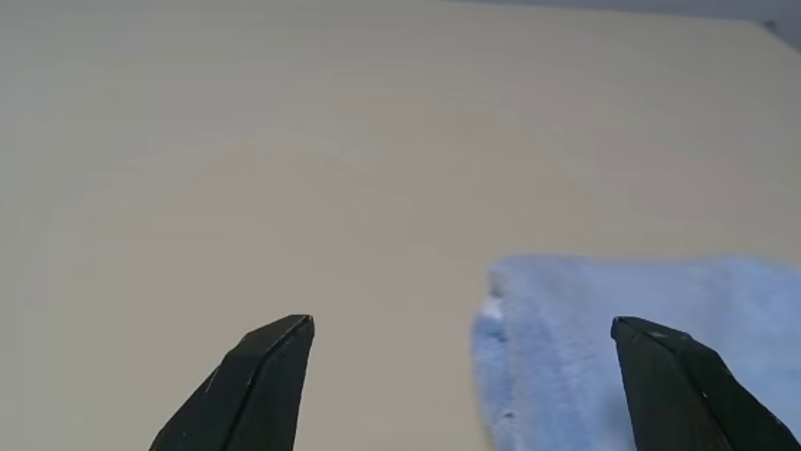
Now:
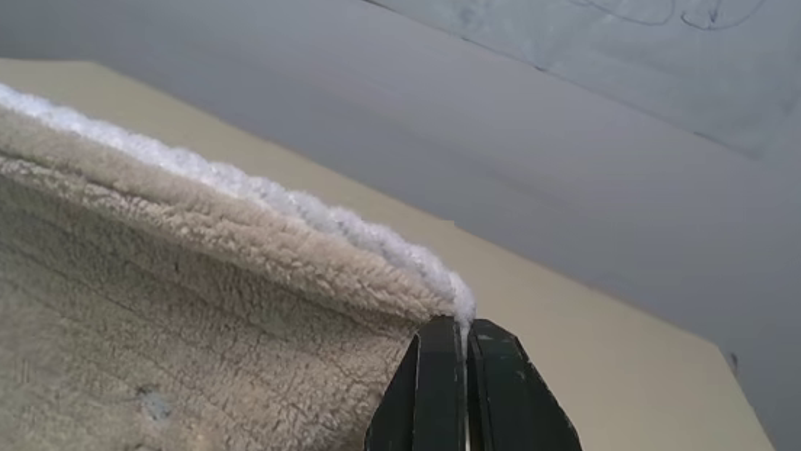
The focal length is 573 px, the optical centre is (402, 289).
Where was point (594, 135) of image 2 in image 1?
out of view
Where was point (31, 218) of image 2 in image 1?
out of view
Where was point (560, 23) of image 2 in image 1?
out of view
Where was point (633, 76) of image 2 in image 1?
out of view
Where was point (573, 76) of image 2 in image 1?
out of view
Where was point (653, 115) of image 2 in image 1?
out of view
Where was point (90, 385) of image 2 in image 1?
out of view
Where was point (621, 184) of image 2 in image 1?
out of view
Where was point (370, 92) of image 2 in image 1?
out of view
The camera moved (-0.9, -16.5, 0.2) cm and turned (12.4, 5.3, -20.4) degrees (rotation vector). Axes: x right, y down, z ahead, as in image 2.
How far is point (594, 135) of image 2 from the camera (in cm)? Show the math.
In image 1: out of view, so can't triangulate
Depth ≈ 106.1 cm
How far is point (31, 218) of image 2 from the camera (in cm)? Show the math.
In image 1: out of view, so can't triangulate
Depth ≈ 17.1 cm
